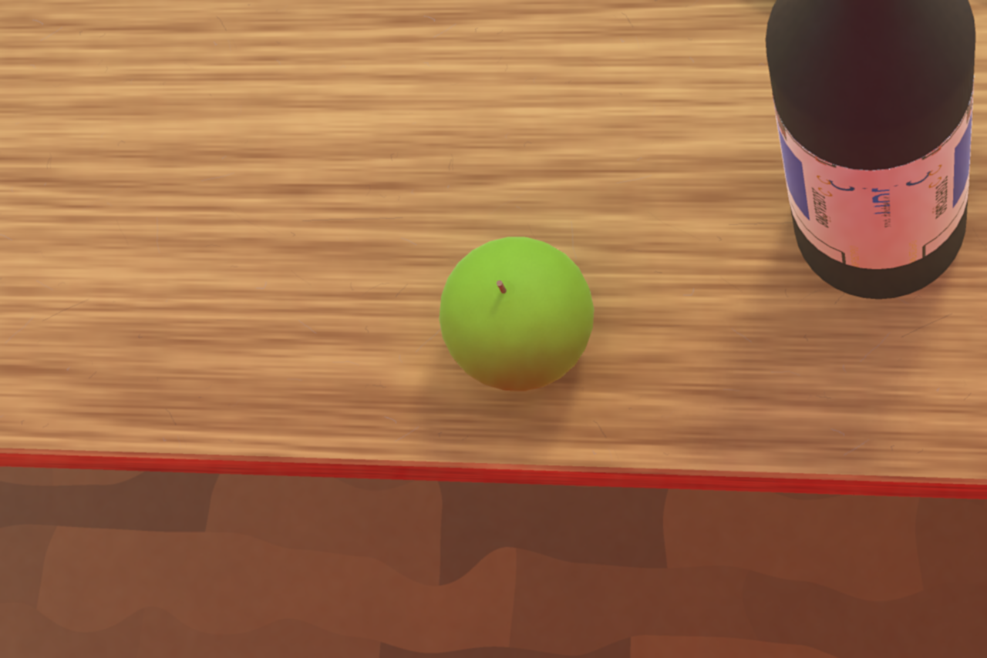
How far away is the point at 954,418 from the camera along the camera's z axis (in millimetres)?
942

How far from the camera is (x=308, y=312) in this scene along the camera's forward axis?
3.325 ft

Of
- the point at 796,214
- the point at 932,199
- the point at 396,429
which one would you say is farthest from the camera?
the point at 396,429

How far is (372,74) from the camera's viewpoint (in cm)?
104.6

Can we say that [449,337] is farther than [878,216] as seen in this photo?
Yes

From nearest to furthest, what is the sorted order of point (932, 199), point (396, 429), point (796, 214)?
1. point (932, 199)
2. point (796, 214)
3. point (396, 429)

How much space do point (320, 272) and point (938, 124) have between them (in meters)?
0.329

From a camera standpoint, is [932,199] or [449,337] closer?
[932,199]

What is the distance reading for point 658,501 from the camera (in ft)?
5.740

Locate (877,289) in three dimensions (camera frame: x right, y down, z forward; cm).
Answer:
(16.7, -1.7, 95.2)

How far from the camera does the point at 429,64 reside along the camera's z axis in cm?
104.2

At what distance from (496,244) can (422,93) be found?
121 mm

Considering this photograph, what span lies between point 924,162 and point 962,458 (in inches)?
6.49

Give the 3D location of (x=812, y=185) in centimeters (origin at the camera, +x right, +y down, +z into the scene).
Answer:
(12.6, -5.7, 86.4)

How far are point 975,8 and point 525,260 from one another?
24.5 cm

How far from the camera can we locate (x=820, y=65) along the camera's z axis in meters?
0.777

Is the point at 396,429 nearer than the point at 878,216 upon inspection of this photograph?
No

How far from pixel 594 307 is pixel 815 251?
0.347 ft

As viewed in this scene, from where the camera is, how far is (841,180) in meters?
0.841

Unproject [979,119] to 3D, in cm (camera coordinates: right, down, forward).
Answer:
(21.8, -9.4, 98.2)

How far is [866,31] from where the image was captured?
0.756 m

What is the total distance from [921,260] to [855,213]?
71mm

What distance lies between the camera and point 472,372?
0.950 metres
